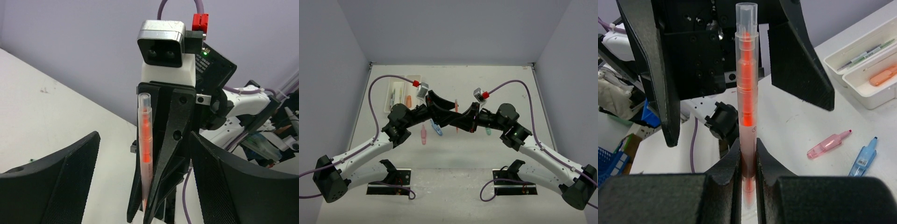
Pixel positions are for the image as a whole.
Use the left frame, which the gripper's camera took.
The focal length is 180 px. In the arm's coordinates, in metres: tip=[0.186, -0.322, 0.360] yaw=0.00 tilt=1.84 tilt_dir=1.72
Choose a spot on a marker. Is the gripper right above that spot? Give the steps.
Marker: at (145, 140)
Going straight down, the gripper lands at: (142, 143)
Error right in the picture ≈ 0.000 m
Error up in the picture ≈ -0.002 m
Picture right, in the arm's axes = (cos(yaw), sin(yaw)) = (cos(0.00), sin(0.00)) = (1.000, 0.000)
Picture up, in the arm's axes = (-sin(yaw), cos(yaw)) = (0.000, 1.000)
Move = error right × picture right + error up × picture up = 0.000 × (1.000, 0.000) + (-0.002) × (0.000, 1.000) = (0.000, -0.002) m
Goal = tip + move = (0.186, -0.322) + (0.000, -0.002) = (0.186, -0.324) m
Distance to move = √(0.000² + (-0.002)²) = 0.002 m
Lined up (within 0.02 m)? 0.002 < 0.02, so yes
